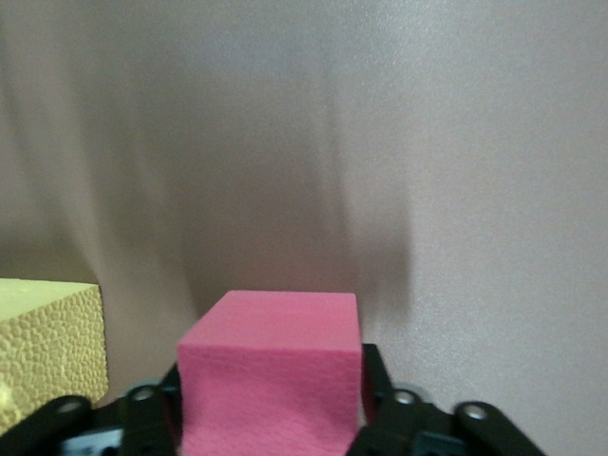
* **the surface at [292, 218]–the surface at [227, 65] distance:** 7.5 centimeters
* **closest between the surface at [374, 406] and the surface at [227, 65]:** the surface at [374, 406]
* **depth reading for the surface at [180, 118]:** 16.9 centimeters
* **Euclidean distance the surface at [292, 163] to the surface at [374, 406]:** 10.3 centimeters
